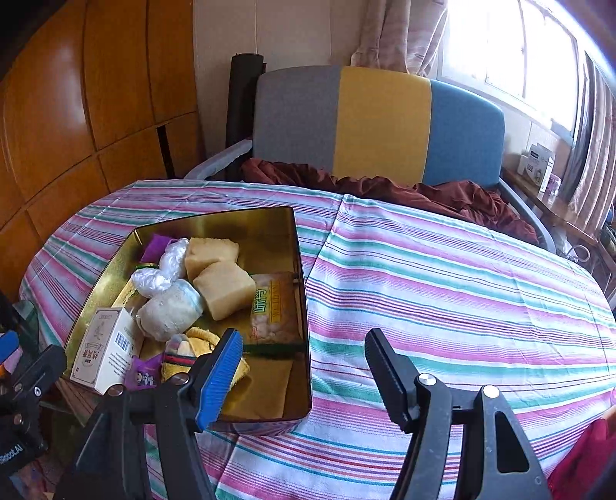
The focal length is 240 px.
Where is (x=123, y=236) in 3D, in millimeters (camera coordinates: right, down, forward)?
(-382, -67, 396)

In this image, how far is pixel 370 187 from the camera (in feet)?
1.56

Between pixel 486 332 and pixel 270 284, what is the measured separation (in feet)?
0.93

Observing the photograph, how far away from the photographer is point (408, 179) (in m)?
0.85

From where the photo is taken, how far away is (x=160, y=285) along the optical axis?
24.8 centimetres

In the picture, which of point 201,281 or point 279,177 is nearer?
point 201,281

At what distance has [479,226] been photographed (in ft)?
1.36

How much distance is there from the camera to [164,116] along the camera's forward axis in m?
0.88

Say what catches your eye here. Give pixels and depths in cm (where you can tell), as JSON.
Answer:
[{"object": "yellow sock", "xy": [200, 339], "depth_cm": 18.1}, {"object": "white box", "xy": [106, 352]}, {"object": "gold metal tin", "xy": [301, 305], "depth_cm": 21.1}]

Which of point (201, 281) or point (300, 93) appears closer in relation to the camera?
point (201, 281)

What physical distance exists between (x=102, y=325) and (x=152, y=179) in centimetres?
109.4

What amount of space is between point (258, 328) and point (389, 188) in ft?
1.31

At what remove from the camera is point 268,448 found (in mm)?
155

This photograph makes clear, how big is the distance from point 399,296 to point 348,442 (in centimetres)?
18.2

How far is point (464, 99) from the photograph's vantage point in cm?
60.6

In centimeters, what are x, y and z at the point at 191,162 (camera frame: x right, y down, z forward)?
(-66.2, -62.8, 119.3)

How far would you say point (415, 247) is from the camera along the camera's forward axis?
34.9 centimetres

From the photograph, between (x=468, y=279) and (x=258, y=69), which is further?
(x=258, y=69)
